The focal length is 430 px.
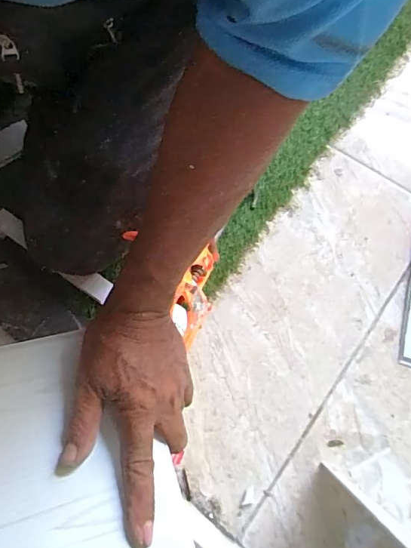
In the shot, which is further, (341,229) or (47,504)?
(341,229)

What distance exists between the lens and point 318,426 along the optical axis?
22.51 inches

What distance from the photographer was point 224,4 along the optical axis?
234 millimetres

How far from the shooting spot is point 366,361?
58.9cm

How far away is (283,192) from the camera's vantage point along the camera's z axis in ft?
2.036

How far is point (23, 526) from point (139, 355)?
155 millimetres

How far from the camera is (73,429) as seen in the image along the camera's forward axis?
0.360 m

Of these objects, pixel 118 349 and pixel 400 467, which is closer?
pixel 118 349

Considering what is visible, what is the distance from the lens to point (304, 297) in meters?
0.599

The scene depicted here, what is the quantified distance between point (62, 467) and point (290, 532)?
316mm

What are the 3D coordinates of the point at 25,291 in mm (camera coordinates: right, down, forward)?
(-230, 22, 523)

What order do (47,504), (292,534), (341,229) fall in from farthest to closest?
(341,229)
(292,534)
(47,504)

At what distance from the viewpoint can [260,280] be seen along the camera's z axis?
598 millimetres

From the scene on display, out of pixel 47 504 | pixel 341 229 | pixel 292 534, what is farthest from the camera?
pixel 341 229

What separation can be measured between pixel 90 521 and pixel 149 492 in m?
0.051

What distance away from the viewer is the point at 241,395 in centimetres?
57.0

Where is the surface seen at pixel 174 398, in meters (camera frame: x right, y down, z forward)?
(-0.030, 0.105, 0.388)

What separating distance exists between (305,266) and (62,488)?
39.9 cm

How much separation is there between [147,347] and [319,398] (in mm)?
290

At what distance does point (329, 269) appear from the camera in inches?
24.02

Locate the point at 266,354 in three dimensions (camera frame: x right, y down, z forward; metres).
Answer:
(0.074, 0.099, 0.581)

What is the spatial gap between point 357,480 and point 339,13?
0.513 meters

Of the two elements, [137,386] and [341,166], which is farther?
[341,166]
